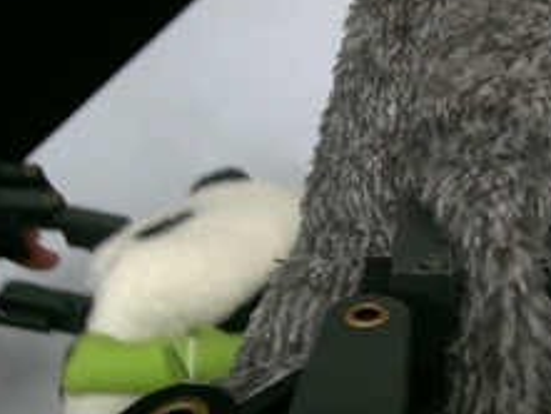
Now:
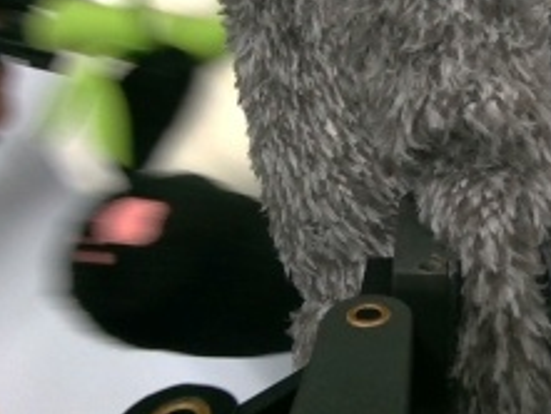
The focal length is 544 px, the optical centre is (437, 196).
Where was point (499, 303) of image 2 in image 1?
moved
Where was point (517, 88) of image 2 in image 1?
moved
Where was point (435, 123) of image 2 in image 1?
moved
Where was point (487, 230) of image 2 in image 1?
moved
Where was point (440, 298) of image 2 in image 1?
on the gripper
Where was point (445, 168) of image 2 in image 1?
moved
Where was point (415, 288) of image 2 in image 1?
on the gripper
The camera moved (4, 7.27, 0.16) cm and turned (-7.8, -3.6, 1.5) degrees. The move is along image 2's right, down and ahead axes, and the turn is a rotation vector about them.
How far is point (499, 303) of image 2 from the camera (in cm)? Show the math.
Match in image 1: it moved, so can't triangulate
Depth ≈ 7.9 cm
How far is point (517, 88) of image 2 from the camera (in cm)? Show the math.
Match in image 1: it moved, so can't triangulate
Depth ≈ 9.1 cm
